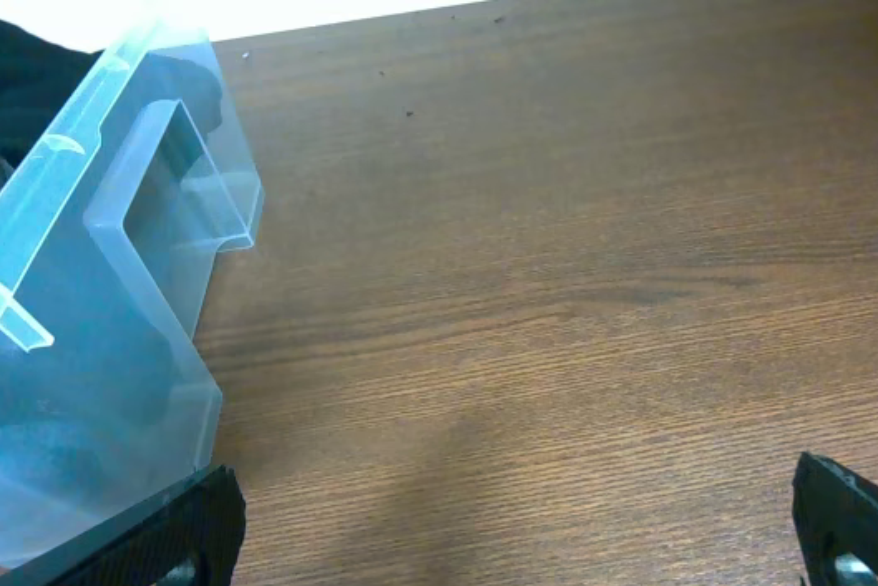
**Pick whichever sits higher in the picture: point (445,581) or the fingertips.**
The fingertips.

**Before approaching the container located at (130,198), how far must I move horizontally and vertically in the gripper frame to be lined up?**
13.5 centimetres to the left / 2.3 centimetres up.

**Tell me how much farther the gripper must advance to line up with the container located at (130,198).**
12.0 centimetres.

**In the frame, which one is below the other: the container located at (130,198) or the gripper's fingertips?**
The gripper's fingertips.

